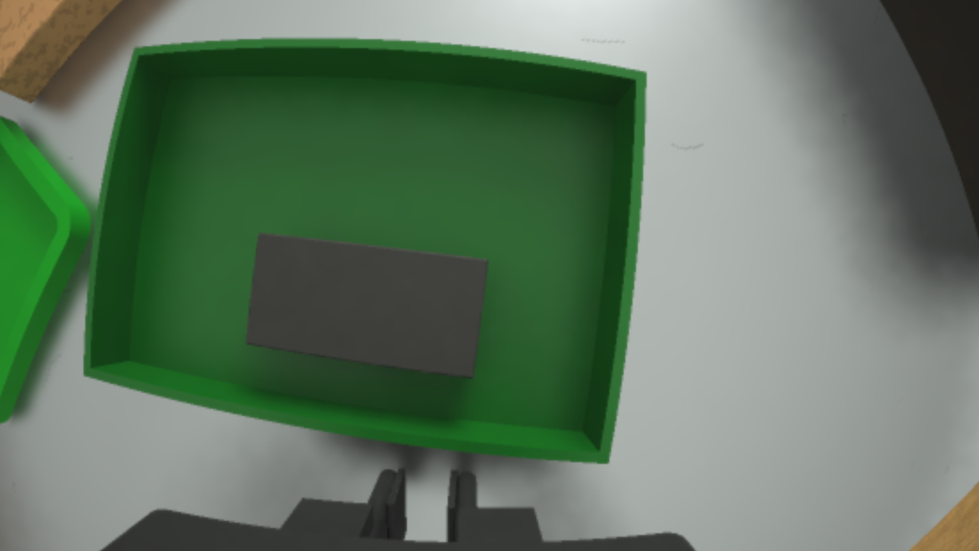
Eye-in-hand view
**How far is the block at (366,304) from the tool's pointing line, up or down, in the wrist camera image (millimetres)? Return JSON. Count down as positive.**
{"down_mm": -53}

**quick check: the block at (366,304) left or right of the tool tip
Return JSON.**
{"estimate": "left"}

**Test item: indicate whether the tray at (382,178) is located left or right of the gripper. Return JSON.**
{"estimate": "left"}

